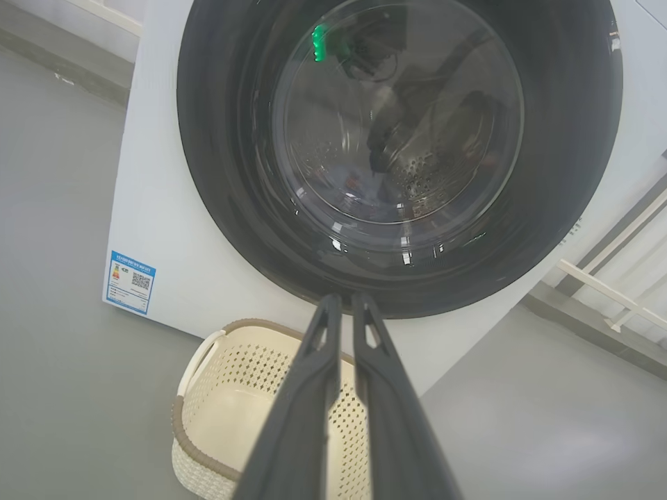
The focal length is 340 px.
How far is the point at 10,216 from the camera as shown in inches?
25.55

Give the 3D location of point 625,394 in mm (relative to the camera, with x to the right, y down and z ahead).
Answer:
(1173, 582, 1209)

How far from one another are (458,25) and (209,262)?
43.1 centimetres

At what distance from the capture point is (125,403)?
47.8cm

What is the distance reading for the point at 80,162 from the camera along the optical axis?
33.65 inches

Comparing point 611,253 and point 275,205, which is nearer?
point 275,205

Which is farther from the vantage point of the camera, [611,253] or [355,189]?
[611,253]

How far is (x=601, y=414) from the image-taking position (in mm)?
1022

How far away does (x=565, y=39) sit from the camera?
30.8 cm

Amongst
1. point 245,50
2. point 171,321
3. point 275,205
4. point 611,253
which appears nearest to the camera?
point 245,50

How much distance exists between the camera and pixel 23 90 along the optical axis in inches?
38.98

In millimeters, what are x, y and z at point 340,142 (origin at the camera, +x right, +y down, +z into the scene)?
(11, -133, 424)

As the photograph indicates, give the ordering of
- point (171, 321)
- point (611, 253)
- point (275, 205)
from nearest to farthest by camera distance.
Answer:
point (275, 205), point (171, 321), point (611, 253)

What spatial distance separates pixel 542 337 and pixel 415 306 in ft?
3.733

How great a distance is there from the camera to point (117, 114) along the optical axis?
1105mm

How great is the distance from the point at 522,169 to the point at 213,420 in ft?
1.842

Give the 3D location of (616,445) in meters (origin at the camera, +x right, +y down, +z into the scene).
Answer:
(0.878, 0.608, 0.924)

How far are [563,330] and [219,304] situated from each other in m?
1.554

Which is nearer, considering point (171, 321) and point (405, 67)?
point (405, 67)

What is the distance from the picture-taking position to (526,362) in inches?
42.51

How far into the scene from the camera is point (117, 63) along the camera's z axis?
1.201 metres

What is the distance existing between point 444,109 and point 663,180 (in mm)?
1507

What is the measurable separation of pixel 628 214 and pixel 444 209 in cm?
144.4
